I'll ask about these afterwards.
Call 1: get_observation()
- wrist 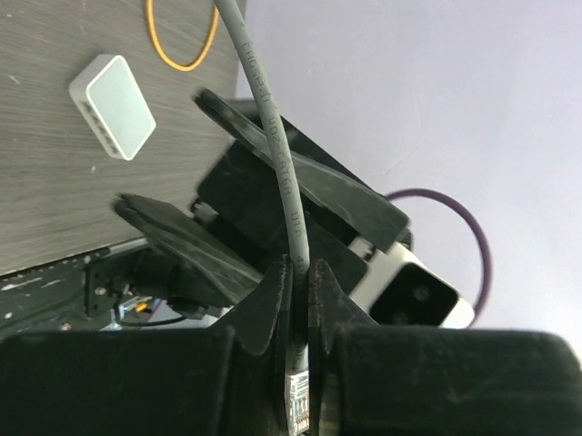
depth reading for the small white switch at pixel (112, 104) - 43 centimetres.
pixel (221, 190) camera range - 21 centimetres.
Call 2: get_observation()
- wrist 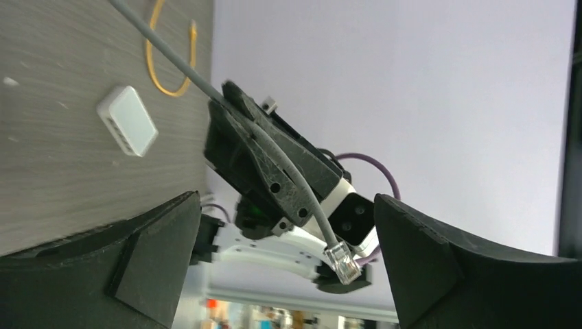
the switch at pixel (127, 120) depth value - 47 centimetres.
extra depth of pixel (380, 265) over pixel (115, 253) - 76 centimetres.
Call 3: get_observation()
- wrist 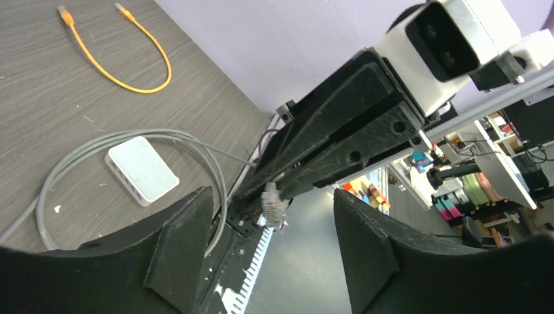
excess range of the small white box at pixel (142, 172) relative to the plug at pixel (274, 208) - 26 centimetres.
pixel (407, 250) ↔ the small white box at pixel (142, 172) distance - 45 centimetres.
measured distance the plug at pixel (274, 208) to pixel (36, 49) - 50 centimetres.
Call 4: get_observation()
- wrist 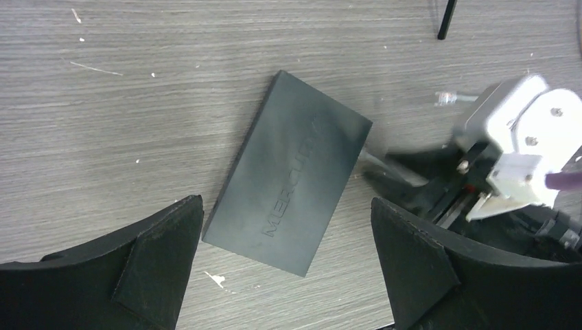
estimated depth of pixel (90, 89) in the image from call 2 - 42 centimetres.
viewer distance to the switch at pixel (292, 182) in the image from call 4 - 26 centimetres.
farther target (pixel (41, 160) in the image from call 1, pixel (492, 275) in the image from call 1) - Pixel (492, 275) in the image from call 1.
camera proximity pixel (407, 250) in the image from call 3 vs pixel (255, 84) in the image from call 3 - Pixel (407, 250) in the image from call 3.
